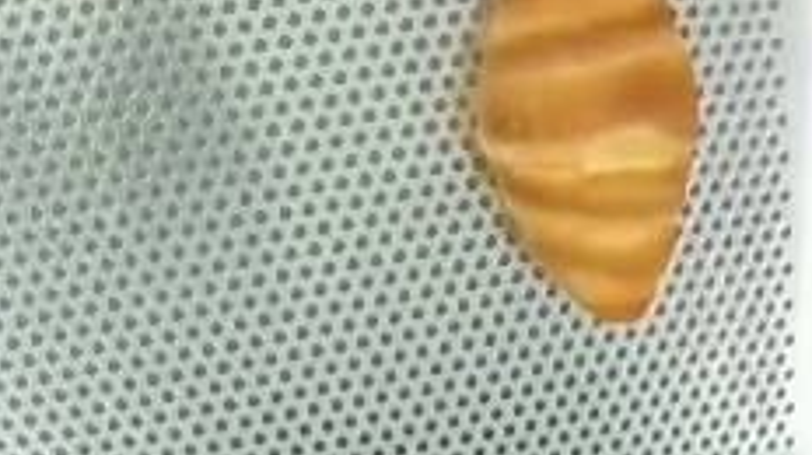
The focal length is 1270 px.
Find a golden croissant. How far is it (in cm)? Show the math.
Pixel: (582, 117)
Edge pixels: (478, 84), (698, 106)
Apparent size = √((698 - 478)² + (106 - 84)²) = 221 px
Real size ≈ 6.9 cm
Distance = focal length · real size / apparent size = 1270 · 6.9 / 221 = 39.7 cm
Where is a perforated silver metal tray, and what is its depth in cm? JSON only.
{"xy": [138, 327], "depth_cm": 42.5}
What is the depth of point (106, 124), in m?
0.405
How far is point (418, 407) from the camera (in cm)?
44.6
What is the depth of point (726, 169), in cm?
43.5
